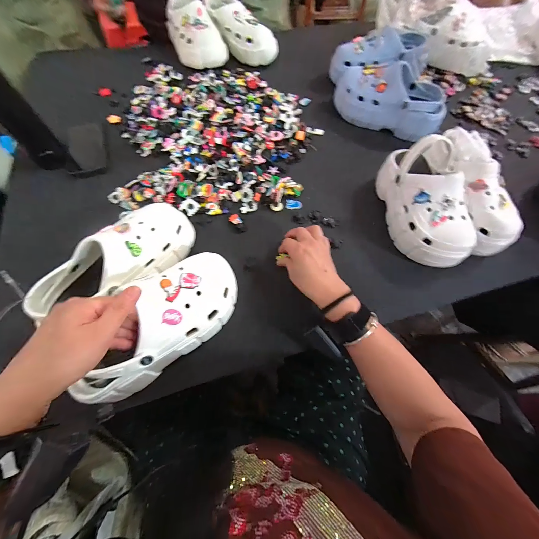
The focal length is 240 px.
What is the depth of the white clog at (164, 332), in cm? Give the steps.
Opposite edges: (68, 392), (232, 269)
Physical size: about 28.2 cm
Size in pixels = sqrt((232 - 68)^2 + (392 - 269)^2) = 205 px
Distance = focal length * physical size / size in pixels = 240 * 28.2 / 205 = 33.0 cm
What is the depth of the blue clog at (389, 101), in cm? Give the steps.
Opposite edges: (337, 81), (446, 114)
Physical size: about 27.7 cm
Size in pixels = sqrt((446 - 337)^2 + (114 - 81)^2) = 114 px
Distance = focal length * physical size / size in pixels = 240 * 27.7 / 114 = 58.3 cm
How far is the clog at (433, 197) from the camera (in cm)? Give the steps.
Opposite edges: (414, 143), (453, 267)
Physical size: about 24.1 cm
Size in pixels = sqrt((453 - 414)^2 + (267 - 143)^2) = 130 px
Distance = focal length * physical size / size in pixels = 240 * 24.1 / 130 = 44.5 cm
